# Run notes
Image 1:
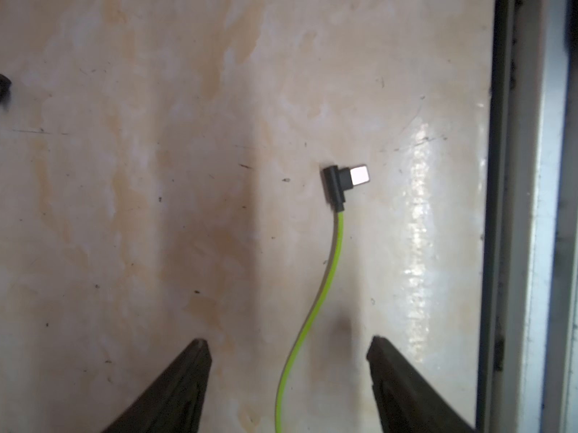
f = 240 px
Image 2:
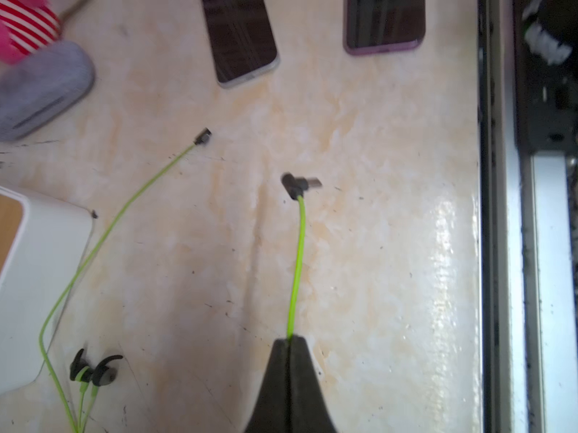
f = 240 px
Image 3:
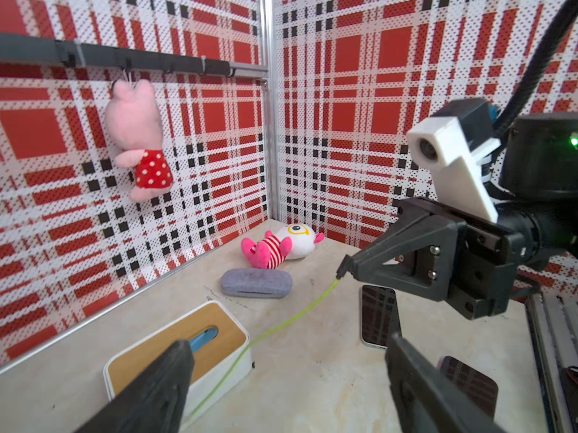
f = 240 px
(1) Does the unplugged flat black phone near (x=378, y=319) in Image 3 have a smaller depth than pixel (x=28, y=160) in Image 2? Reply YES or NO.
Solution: NO
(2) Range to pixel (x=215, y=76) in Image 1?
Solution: 12 centimeters
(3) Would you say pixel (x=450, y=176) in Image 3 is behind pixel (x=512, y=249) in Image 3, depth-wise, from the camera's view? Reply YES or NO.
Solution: YES
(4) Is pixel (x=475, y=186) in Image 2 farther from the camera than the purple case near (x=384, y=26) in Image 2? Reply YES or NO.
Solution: NO
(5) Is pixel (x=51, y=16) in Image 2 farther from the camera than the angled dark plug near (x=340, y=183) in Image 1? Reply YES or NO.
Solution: YES
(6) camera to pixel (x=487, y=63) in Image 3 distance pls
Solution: 48 centimeters
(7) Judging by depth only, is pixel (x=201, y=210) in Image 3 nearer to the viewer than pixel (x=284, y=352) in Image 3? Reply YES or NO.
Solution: NO
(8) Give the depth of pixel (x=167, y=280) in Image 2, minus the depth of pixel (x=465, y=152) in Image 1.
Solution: 13 centimeters
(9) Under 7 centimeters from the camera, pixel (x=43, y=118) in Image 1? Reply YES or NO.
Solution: NO
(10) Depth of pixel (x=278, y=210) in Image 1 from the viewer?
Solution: 12 centimeters
